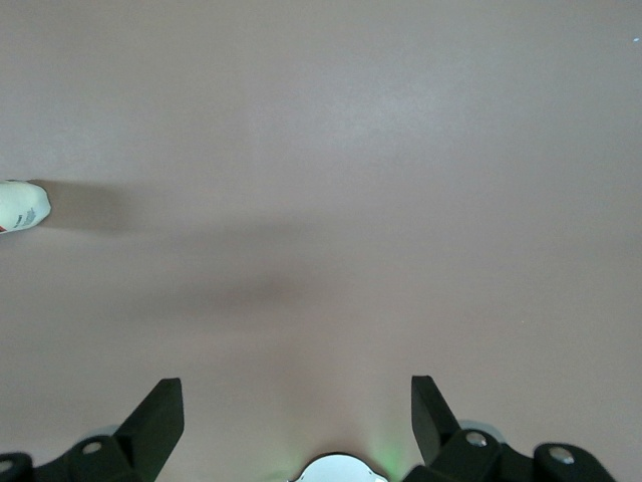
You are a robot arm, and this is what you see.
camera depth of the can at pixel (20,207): 54.6 cm
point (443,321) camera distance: 66.4 cm
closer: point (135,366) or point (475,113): Point (475,113)
